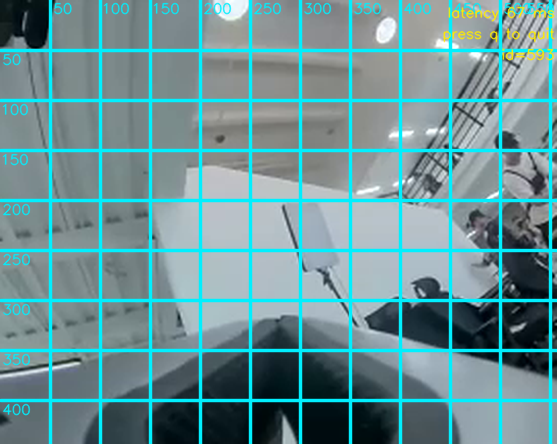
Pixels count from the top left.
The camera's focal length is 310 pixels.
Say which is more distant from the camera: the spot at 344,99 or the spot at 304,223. The spot at 344,99
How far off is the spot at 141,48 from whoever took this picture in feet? 5.1 feet
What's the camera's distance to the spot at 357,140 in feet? 25.8 feet
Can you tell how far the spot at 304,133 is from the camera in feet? 25.4 feet
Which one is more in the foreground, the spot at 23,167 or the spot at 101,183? The spot at 23,167
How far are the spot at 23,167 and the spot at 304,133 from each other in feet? 22.1 feet
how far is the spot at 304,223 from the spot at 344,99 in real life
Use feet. 21.5 feet
